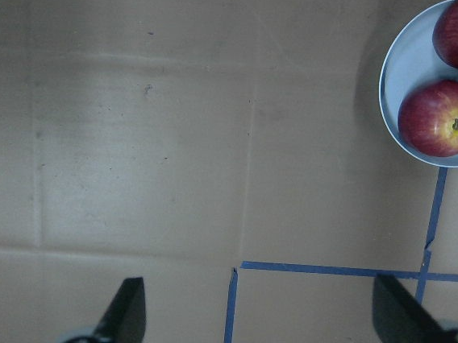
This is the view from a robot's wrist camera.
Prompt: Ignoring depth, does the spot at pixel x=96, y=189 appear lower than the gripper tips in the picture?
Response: No.

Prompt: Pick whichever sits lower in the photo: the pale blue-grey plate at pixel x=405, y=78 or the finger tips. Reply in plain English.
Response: The finger tips are lower in the photo.

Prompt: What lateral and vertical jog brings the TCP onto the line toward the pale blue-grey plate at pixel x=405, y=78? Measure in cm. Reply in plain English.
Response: Shift 18.2 centimetres to the right and 11.1 centimetres up.

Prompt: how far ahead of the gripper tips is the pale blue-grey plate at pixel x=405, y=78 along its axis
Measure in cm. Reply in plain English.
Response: Looks like 27.0 centimetres.

